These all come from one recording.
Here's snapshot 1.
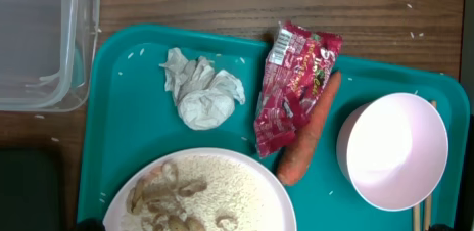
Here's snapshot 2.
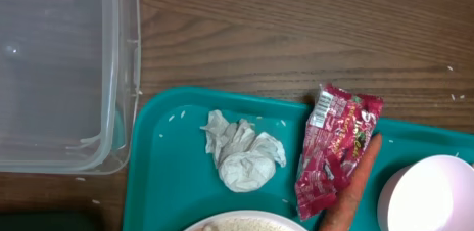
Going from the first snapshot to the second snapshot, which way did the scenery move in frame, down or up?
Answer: Down
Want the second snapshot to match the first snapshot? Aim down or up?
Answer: Down
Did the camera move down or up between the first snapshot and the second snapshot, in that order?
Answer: Up
